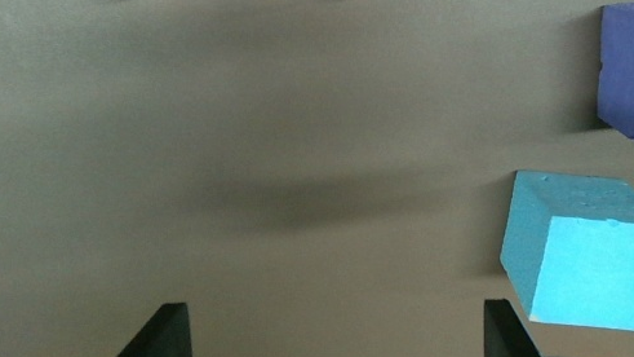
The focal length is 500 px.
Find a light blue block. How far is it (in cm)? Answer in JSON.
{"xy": [588, 252], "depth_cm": 23.4}
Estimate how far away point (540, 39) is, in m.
0.26
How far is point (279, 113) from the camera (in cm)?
27.6
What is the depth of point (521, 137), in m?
0.28
